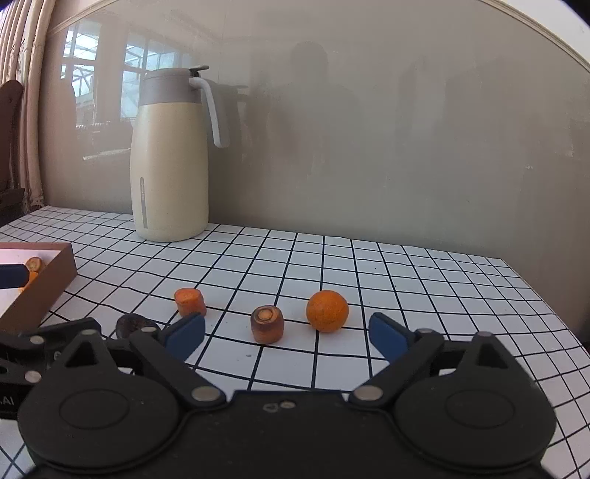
The range from the camera to the orange carrot chunk seen at (190, 302) is 9.6 inches.
Comparing the brownish carrot chunk seen at (267, 324) with pixel (408, 120), the nearer to the camera is the brownish carrot chunk seen at (267, 324).
Of pixel (364, 226) and pixel (160, 287), the camera is closer to pixel (160, 287).
Ranking pixel (262, 220) and pixel (153, 259) by depth, the farther comes out as pixel (262, 220).
